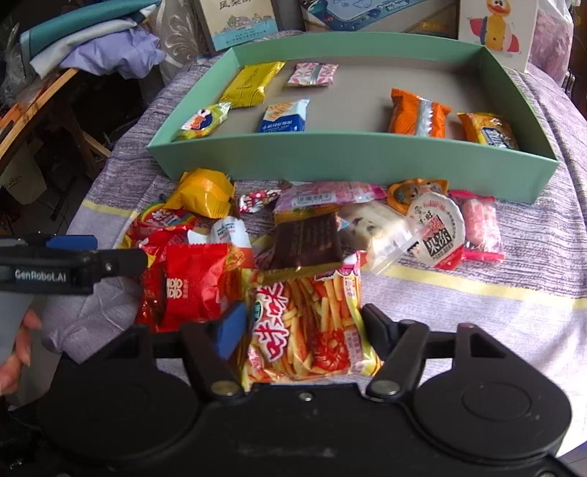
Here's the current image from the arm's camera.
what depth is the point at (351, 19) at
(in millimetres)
Estimated at 403mm.

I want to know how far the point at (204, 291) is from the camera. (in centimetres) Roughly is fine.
16cm.

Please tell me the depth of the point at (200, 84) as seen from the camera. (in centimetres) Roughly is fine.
Depth: 29cm.

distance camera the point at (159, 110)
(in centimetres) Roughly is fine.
I'd say 35cm.

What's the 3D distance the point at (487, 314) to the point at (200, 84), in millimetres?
About 389mm.

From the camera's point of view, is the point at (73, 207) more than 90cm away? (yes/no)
yes

